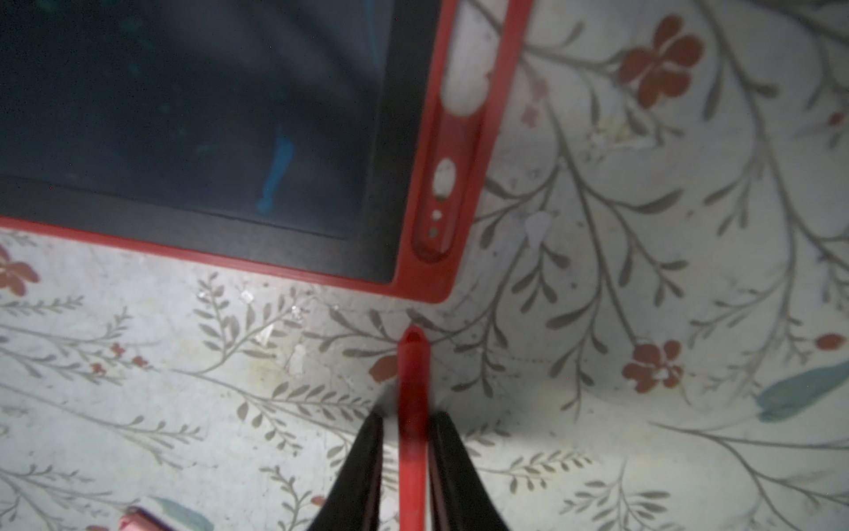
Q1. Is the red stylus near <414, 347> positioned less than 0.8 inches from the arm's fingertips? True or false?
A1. False

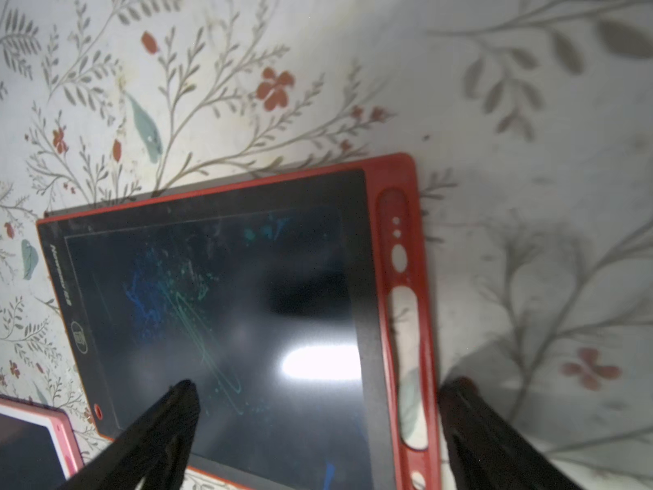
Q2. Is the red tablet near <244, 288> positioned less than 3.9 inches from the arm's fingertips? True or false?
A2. True

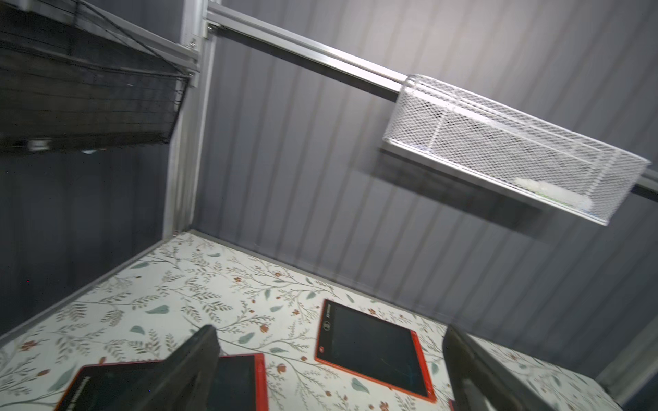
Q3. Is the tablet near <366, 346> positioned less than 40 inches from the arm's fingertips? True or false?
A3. True

